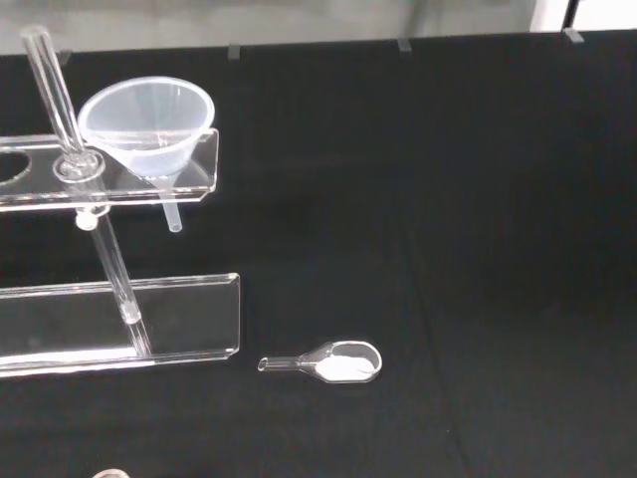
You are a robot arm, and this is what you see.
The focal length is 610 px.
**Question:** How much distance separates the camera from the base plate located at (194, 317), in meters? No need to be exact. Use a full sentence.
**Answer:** From the viewpoint of this photo, the base plate located at (194, 317) is 0.57 m away.

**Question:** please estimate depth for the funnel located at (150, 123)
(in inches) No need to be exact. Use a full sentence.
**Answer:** Relative to the camera, the funnel located at (150, 123) sits at a depth of 18 in.

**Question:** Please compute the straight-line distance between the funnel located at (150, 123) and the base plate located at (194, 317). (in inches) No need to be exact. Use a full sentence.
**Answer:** The direct distance between the funnel located at (150, 123) and the base plate located at (194, 317) works out to 8 in.

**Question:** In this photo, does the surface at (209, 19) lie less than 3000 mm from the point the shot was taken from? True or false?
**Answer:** True.

